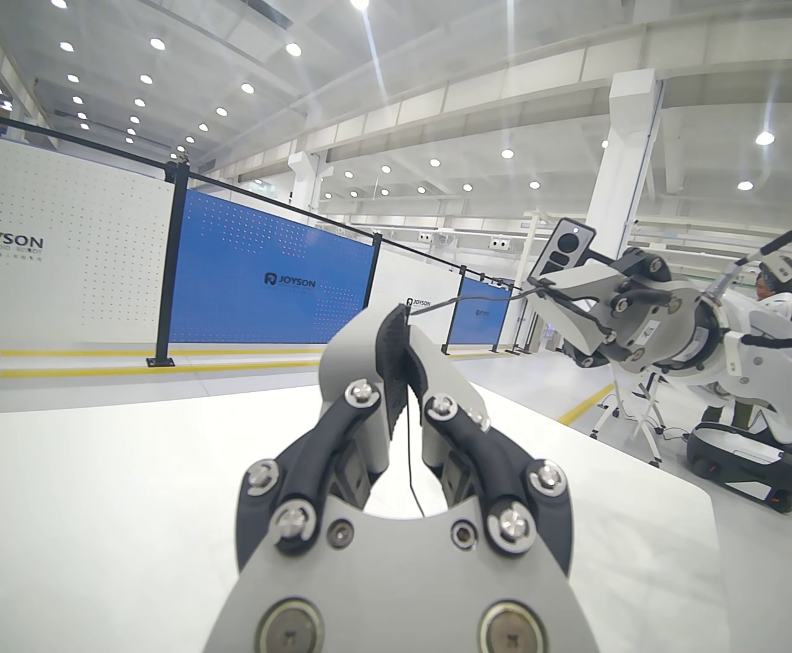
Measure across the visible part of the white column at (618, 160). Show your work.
Physical span ≈ 47.8 cm
Endpoints: (602, 157), (647, 166)
Span in the image = sqrt((647 - 602)^2 + (166 - 157)^2) = 46 px
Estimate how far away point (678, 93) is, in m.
3.039
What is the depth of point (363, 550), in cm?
6.3
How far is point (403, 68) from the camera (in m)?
4.448
